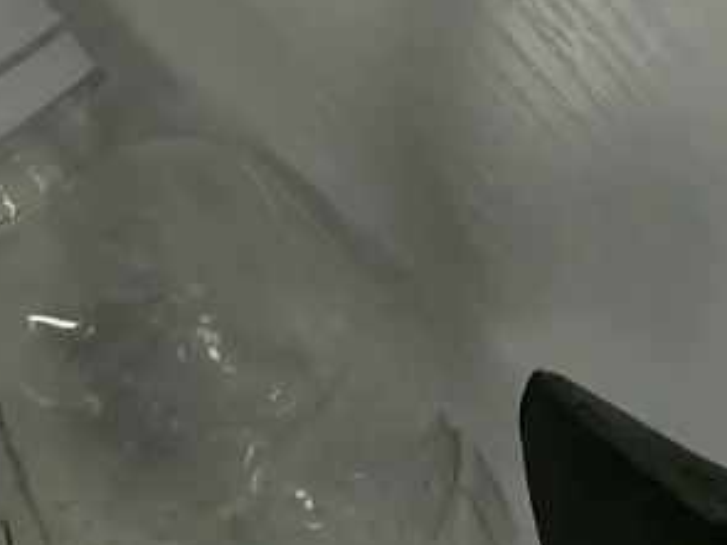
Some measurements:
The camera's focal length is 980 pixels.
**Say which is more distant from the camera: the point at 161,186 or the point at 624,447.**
The point at 161,186

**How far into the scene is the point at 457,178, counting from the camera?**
Approximately 16.2 cm

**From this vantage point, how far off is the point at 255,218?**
Approximately 15.0 cm

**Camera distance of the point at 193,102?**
Approximately 15.2 cm

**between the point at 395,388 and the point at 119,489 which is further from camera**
The point at 395,388

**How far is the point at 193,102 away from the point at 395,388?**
Approximately 5.5 cm

